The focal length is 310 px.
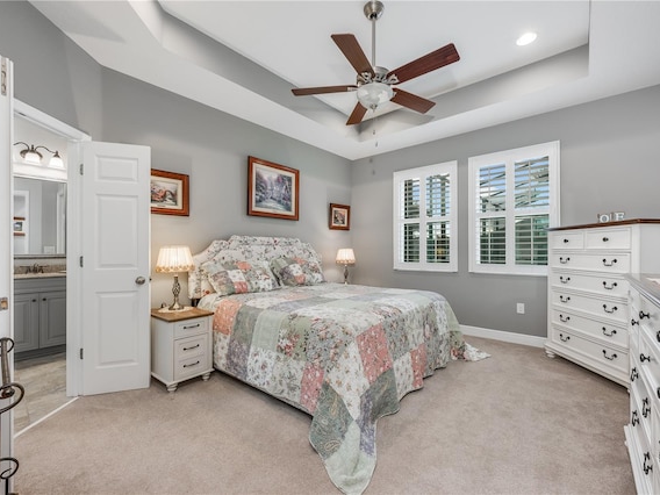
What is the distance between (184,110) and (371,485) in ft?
12.2

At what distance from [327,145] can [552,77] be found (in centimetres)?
289

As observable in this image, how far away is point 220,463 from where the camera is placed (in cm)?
175

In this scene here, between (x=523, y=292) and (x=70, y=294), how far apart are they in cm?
457

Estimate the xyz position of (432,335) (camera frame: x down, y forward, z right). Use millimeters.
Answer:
(816, 2849, 964)

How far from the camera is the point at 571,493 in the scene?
145cm

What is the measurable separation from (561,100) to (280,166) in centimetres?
339

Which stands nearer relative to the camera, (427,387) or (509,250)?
(427,387)

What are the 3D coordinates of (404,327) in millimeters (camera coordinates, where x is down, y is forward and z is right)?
(642, 2484, 612)

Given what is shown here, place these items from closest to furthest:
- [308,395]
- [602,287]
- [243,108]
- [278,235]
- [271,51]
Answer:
[308,395] → [602,287] → [271,51] → [243,108] → [278,235]

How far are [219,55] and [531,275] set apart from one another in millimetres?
4129

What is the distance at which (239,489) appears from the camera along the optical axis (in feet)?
5.11

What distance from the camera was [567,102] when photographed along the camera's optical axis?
3.27 metres

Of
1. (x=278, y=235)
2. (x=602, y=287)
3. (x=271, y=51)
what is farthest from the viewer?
(x=278, y=235)

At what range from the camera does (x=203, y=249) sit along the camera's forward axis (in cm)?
361

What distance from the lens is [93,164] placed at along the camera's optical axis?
2.62 metres

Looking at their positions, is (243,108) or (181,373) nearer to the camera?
(181,373)

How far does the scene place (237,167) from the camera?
393 centimetres

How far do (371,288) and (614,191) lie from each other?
273cm

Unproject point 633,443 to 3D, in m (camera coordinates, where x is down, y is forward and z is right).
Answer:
(1.03, 1.56, 1.60)

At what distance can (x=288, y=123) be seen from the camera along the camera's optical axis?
4.03 m

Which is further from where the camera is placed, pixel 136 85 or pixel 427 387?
pixel 136 85

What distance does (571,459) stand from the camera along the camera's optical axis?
1677 mm
